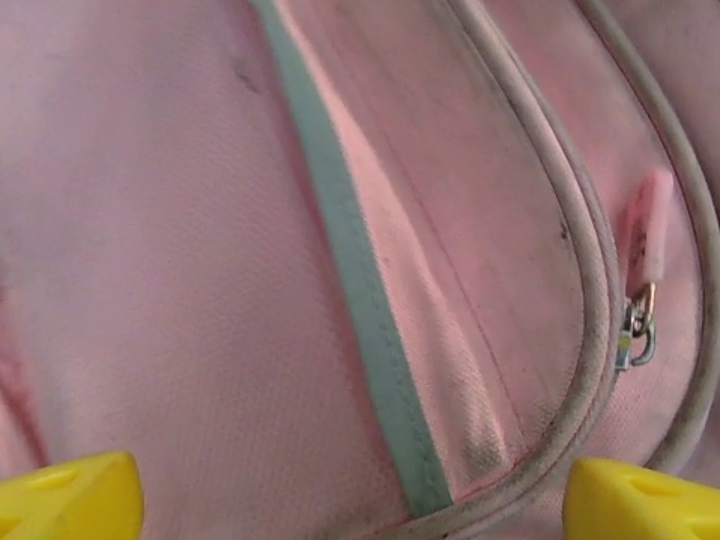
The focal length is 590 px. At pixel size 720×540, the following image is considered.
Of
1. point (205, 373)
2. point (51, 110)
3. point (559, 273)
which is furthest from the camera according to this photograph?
point (51, 110)

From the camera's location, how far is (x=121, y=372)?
0.487ft

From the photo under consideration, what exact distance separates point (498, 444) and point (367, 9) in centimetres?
10.1

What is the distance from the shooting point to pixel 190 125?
15.4 cm

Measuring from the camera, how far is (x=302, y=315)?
0.431 ft

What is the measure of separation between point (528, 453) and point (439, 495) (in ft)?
0.061

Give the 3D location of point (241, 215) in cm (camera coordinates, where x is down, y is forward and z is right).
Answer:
(-1.3, 14.2, -2.9)

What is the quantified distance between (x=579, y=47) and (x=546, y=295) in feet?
0.233

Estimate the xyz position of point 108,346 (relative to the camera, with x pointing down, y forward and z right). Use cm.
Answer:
(2.0, 15.1, -6.5)

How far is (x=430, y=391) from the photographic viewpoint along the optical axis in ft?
0.381

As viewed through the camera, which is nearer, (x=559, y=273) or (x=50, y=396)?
(x=559, y=273)

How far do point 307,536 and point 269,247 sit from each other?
0.208 ft

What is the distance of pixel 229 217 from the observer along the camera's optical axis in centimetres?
14.3

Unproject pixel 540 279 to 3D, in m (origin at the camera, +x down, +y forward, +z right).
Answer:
(0.002, 0.115, 0.035)

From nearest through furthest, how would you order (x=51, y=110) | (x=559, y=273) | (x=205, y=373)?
(x=559, y=273), (x=205, y=373), (x=51, y=110)

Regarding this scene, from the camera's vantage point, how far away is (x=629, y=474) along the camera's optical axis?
8.4 centimetres

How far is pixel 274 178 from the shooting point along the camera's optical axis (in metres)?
0.139

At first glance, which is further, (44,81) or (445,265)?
(44,81)

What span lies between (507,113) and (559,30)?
46 millimetres

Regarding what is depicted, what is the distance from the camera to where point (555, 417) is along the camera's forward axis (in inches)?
4.39

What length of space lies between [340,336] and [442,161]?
43 mm

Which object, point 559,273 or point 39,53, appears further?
point 39,53

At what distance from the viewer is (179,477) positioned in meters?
0.137
